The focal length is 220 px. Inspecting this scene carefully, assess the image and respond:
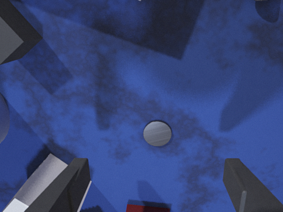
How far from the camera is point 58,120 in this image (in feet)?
0.50

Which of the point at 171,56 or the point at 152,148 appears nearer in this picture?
the point at 171,56

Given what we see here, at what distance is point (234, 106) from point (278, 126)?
3.5 centimetres

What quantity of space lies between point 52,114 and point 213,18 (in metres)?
0.12

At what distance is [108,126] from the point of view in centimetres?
15.2

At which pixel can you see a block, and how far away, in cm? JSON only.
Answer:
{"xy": [0, 29], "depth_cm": 11.3}

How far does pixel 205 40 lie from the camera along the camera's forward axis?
12.6cm

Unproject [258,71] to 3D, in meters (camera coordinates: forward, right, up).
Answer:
(0.131, 0.071, 0.021)

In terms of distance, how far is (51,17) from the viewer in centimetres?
12.8

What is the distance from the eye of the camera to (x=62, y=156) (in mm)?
164

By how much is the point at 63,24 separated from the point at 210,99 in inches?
3.89

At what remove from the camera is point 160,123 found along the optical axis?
0.479 feet

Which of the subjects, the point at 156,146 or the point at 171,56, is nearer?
the point at 171,56

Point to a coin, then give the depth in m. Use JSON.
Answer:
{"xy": [157, 133], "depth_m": 0.149}

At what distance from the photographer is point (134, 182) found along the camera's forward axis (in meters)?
0.17

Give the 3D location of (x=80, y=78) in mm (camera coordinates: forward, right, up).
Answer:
(141, -38, 17)

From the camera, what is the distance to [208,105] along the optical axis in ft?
0.46

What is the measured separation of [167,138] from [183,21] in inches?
2.95
